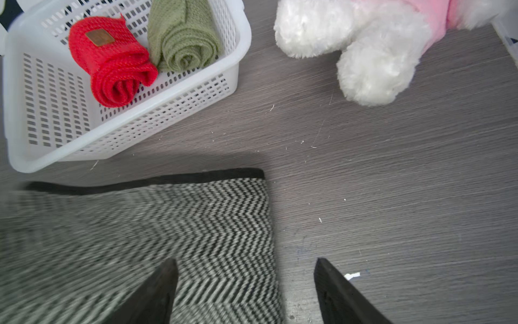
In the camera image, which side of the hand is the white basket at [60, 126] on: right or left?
Left.
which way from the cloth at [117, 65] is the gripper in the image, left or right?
Right.
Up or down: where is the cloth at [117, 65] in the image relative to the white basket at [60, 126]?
Up.
